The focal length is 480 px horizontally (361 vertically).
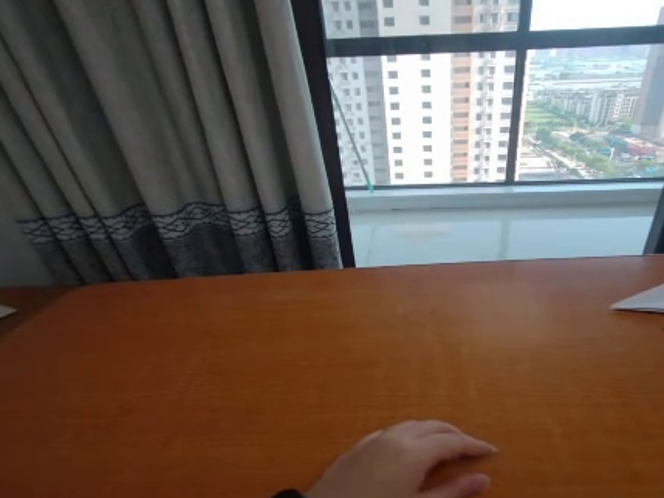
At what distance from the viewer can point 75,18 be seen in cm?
89.1

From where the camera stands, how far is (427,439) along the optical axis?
323mm

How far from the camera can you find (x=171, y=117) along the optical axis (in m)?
1.063

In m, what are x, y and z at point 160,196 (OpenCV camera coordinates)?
(-0.371, -0.155, 1.134)

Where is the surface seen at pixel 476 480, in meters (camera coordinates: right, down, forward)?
(0.102, 0.214, 0.319)

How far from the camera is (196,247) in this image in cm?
124.4

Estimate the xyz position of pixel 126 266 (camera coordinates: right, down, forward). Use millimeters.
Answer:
(-489, 59, 1251)

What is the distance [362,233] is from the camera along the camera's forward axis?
3.108m

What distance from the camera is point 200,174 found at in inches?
44.19

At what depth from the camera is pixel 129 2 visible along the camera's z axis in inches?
36.23

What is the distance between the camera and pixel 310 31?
38.79 inches

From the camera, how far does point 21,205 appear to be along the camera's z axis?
121.4 centimetres
